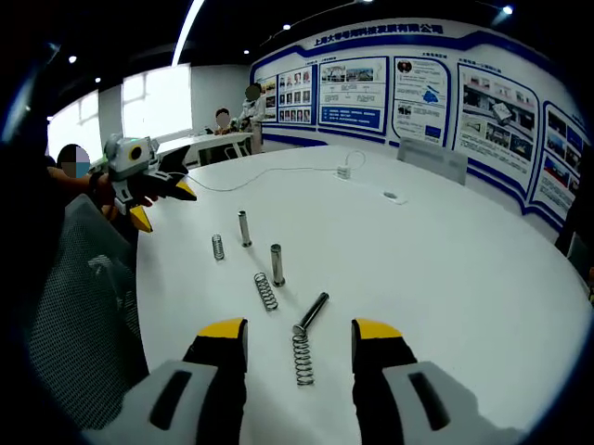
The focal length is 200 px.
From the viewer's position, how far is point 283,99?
3.116 meters

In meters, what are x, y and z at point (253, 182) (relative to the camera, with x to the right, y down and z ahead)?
(-0.137, -0.139, 0.554)

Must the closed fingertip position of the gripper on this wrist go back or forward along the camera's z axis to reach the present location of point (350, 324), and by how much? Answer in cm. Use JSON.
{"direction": "forward", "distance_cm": 6.3}

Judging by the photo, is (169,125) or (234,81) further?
(234,81)

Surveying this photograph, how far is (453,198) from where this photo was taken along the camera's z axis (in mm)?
525

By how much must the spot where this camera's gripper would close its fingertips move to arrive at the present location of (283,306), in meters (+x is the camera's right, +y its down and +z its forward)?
(-0.023, 0.026, 0.086)

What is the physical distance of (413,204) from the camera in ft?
1.501

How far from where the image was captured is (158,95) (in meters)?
2.509

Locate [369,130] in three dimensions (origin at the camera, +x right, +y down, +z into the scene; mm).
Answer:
(858, -1229, 2104)

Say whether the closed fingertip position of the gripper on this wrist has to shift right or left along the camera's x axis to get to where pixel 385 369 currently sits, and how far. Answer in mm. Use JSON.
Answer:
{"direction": "right", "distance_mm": 29}

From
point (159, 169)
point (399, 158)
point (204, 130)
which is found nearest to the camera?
point (159, 169)

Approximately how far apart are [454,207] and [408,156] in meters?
0.570

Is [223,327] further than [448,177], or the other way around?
[448,177]

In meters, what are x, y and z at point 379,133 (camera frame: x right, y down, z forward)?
(0.943, -1.146, 2.023)

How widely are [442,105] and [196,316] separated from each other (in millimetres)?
2270

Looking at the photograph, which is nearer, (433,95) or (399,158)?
(399,158)

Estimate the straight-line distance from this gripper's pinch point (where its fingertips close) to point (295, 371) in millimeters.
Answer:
72

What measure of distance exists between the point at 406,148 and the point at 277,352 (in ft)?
3.682

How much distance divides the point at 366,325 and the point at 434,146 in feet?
3.647

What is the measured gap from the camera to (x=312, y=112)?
8.908 feet

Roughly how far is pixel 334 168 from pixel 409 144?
0.574 meters

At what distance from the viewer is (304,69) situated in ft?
7.925

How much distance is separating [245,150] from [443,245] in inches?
103.14

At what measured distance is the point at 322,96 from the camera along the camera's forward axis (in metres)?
2.425

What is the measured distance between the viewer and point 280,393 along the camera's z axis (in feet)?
0.414

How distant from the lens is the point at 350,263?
0.272 m

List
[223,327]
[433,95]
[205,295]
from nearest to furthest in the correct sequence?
[223,327] < [205,295] < [433,95]
